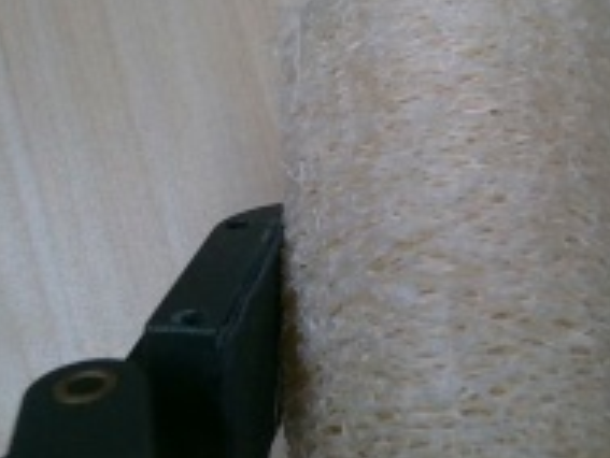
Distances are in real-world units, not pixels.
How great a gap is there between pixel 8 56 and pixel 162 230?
0.052 metres

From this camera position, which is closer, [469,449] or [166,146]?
[469,449]

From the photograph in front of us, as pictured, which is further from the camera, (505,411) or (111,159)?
(111,159)

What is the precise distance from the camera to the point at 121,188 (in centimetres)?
13.4

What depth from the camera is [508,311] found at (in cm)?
5.9

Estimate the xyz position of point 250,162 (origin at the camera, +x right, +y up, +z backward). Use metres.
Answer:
(-0.010, 0.012, -0.132)

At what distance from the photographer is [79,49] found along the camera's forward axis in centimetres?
14.6

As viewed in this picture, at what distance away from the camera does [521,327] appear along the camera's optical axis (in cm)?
5.9

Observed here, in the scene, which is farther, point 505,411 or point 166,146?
point 166,146

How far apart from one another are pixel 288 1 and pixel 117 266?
0.206 feet

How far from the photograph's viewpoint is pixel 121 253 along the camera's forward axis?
0.424 ft

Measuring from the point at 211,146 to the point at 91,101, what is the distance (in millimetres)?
26

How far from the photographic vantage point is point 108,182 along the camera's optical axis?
0.134 metres

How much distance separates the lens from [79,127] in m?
0.139

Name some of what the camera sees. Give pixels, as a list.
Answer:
- loofah roll [469,304]

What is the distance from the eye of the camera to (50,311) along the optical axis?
0.417 ft

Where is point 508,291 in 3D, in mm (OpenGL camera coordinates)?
(18, -6, -60)
